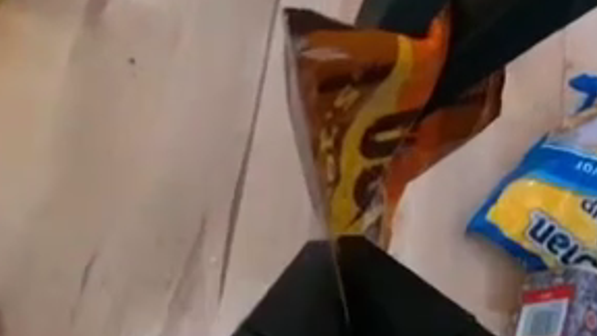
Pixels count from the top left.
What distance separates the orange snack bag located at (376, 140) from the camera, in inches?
about 4.6 in
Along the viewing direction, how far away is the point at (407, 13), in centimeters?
about 11.7 cm
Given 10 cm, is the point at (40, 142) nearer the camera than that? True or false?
false
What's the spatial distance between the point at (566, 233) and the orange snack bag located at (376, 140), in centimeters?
about 23.5 cm
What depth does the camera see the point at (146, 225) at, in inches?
about 10.9 in
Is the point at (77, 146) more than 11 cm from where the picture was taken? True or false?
true
